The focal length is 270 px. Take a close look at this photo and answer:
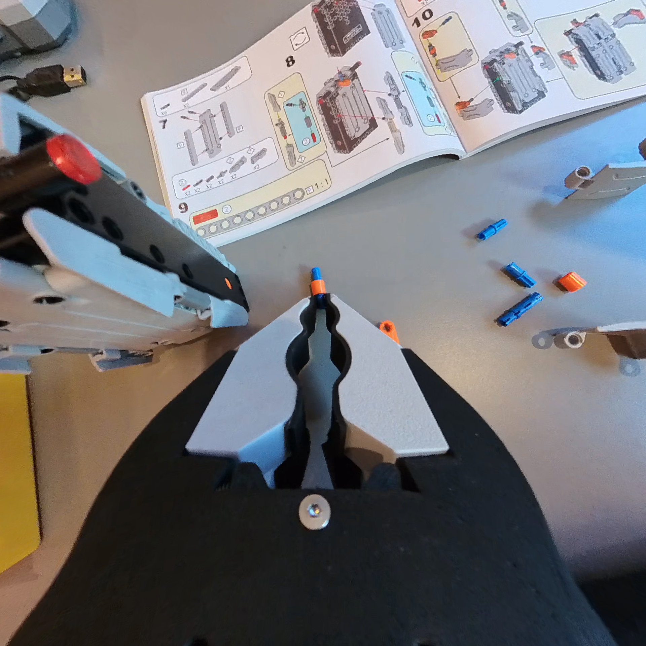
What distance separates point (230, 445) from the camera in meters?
0.065

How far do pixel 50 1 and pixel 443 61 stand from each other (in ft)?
0.879

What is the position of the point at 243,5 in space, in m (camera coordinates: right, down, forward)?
(-0.057, -0.227, 0.194)

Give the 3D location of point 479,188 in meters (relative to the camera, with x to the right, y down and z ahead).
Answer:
(0.090, -0.077, 0.155)

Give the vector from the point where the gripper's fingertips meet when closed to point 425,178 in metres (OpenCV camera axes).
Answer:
(0.061, -0.071, 0.007)

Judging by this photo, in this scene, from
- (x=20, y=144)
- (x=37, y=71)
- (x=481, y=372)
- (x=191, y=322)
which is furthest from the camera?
(x=37, y=71)

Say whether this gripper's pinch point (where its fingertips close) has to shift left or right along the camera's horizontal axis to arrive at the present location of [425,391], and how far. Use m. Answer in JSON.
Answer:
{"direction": "right", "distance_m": 0.031}

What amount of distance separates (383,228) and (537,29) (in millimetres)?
149

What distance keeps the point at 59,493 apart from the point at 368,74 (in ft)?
0.974

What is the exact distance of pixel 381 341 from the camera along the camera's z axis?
9.9 cm

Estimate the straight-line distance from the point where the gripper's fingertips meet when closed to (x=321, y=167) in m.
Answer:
0.077

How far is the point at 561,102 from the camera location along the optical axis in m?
0.149

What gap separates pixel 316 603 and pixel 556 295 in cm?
17.0

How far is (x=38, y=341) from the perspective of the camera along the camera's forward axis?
0.085m

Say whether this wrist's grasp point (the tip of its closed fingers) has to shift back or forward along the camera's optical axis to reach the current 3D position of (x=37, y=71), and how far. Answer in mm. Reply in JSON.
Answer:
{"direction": "forward", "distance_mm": 40}

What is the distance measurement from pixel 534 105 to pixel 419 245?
0.099 metres

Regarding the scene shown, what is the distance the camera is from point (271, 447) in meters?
0.068

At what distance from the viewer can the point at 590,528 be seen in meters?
0.125

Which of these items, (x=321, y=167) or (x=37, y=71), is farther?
(x=37, y=71)

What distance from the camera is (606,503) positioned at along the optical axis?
0.126 metres

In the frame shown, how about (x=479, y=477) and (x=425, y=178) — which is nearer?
(x=479, y=477)

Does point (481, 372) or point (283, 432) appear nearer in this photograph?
point (283, 432)

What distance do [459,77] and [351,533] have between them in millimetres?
226

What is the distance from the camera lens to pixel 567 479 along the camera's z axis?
129 mm

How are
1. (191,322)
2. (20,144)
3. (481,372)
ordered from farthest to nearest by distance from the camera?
(481,372), (191,322), (20,144)

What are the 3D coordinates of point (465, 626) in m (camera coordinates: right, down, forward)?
(0.020, 0.043, 0.038)

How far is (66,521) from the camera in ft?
0.495
